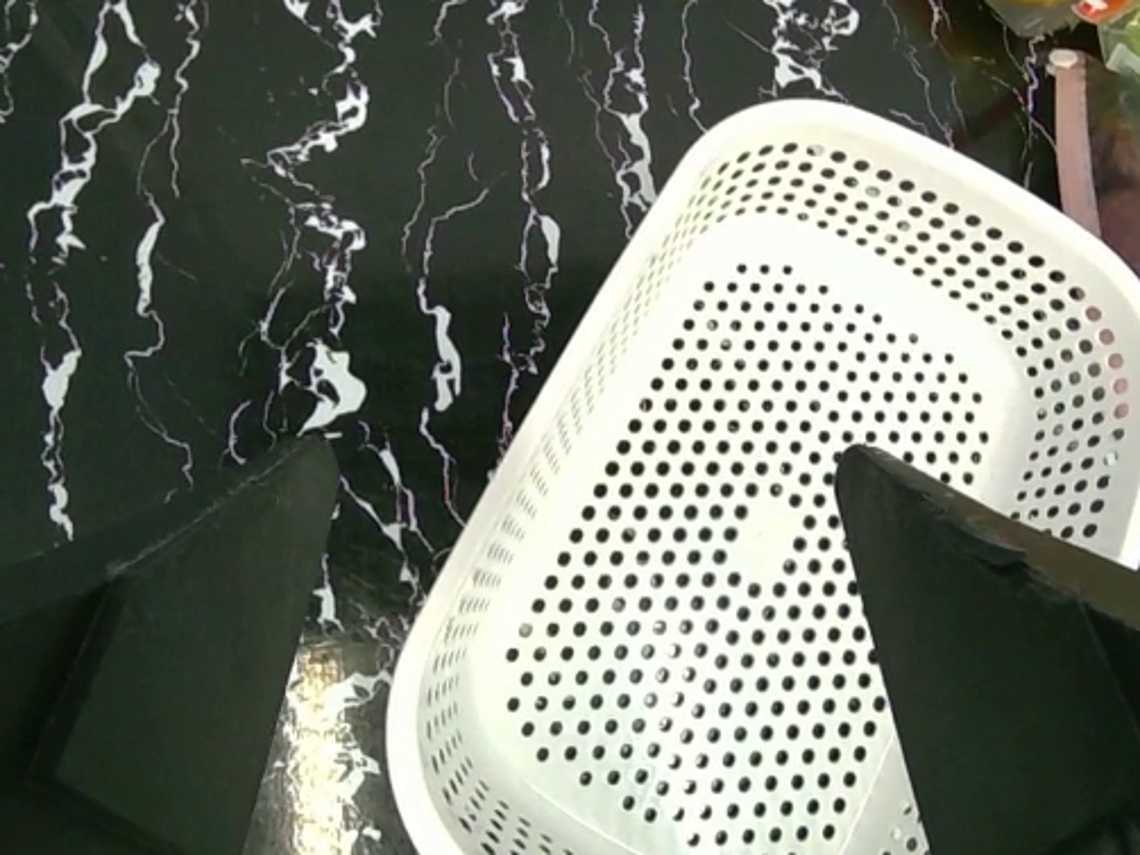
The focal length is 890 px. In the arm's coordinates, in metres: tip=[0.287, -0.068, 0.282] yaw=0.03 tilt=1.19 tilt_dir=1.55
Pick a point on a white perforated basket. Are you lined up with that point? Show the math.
White perforated basket: at (635, 686)
Going straight down, the gripper lands at: (516, 572)
Offset right in the image ~ 0.055 m
Offset up in the image ~ -0.049 m
Image right, in the arm's axes = (cos(yaw), sin(yaw)) = (cos(0.03), sin(0.03)) = (1.000, 0.030)
Image up, in the arm's axes = (-sin(yaw), cos(yaw)) = (-0.030, 1.000)
Move = offset right * image right + offset up * image up = 0.055 * (1.000, 0.030) + (-0.049) * (-0.030, 1.000) = (0.056, -0.047) m
Target = tip + move = (0.287, -0.068) + (0.056, -0.047) = (0.343, -0.115) m
Length of the move = sqrt(0.056**2 + (-0.047)**2) = 0.073 m
Lined up (within 0.02 m)? 0.073 >= 0.02, so no
